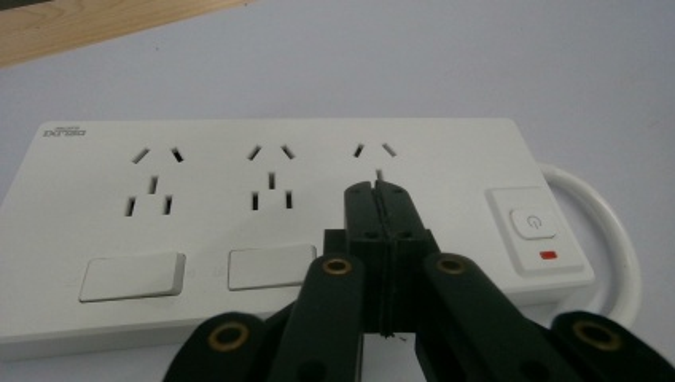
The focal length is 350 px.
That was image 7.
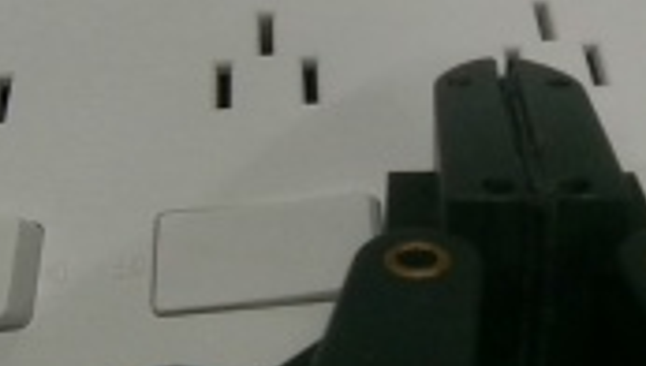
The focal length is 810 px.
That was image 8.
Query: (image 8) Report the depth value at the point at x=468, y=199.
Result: 7.8 cm.
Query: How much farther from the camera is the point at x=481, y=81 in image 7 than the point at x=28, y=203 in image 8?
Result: 11.2 cm.
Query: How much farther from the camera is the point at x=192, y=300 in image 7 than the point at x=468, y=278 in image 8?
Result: 3.7 cm.
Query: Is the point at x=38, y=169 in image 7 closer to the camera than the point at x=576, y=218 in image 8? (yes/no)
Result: No.
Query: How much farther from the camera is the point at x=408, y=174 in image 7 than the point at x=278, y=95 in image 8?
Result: 2.6 cm.
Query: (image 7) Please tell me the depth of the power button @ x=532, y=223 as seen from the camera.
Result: 13.7 cm.
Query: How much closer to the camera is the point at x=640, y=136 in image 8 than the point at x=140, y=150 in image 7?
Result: 2.3 cm.
